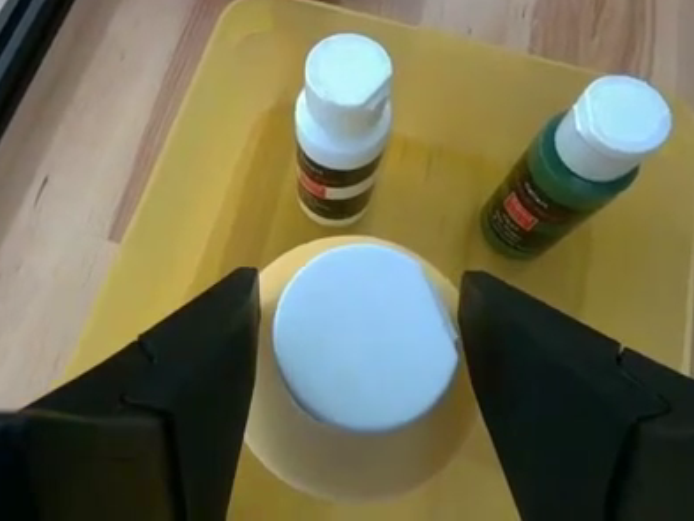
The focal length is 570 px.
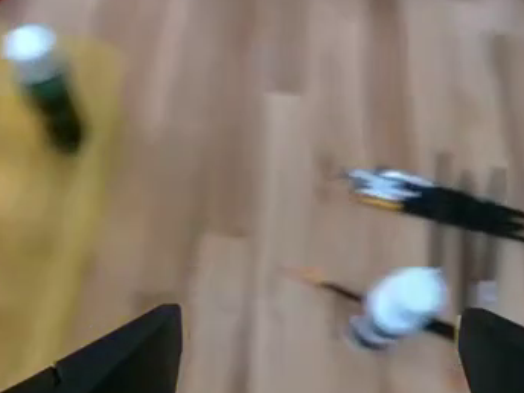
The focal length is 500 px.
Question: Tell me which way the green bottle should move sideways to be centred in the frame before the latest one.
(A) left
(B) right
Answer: (A)

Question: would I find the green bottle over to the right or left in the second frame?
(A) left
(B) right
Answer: (A)

